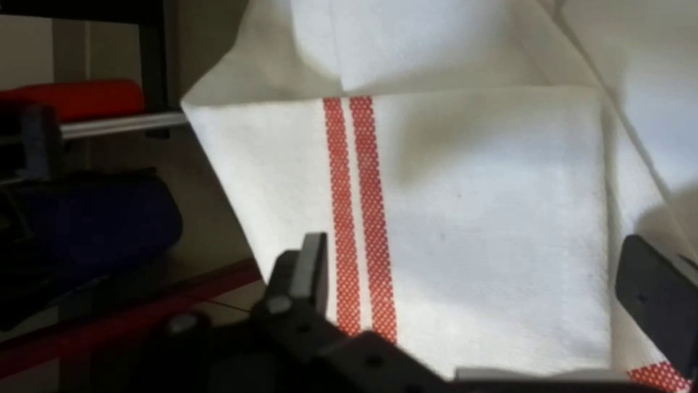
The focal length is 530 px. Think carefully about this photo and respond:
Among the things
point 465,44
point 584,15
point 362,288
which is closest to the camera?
point 584,15

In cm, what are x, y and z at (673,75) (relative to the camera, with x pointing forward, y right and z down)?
(14.5, 9.1, -3.4)

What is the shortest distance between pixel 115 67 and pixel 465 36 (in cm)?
167.3

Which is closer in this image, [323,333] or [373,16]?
[323,333]

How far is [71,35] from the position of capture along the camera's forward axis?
168.3cm

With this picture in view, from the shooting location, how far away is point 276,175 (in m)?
0.201

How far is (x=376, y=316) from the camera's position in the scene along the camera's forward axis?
204 millimetres

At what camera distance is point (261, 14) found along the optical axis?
0.228 meters

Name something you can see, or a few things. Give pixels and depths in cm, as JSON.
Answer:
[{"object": "towel", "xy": [486, 208], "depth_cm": 17.5}]

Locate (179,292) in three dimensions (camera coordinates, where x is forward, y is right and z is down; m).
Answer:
(1.115, -0.349, 0.199)

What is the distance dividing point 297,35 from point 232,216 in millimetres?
1233

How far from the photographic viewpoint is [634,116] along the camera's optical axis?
15.2 cm

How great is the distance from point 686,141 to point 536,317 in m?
0.073

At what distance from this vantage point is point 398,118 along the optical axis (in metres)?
0.181

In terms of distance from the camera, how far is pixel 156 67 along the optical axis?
142.9cm

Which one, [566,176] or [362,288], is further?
[362,288]

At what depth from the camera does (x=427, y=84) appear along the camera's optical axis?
185 millimetres

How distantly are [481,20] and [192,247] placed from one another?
57.38 inches
